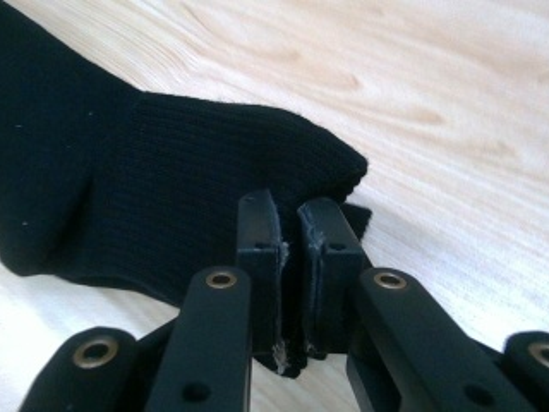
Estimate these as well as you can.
the surface at <494, 242> z distance from camera ... 0.175 metres.
camera proximity the surface at <404, 251> vs the surface at <359, 266> ... The surface at <359, 266>.
distance from camera to the surface at <43, 131> ... 0.188 metres.
camera range to the surface at <139, 81> ... 0.225 metres.
closer: the surface at <28, 103> or the surface at <115, 52> ... The surface at <28, 103>.
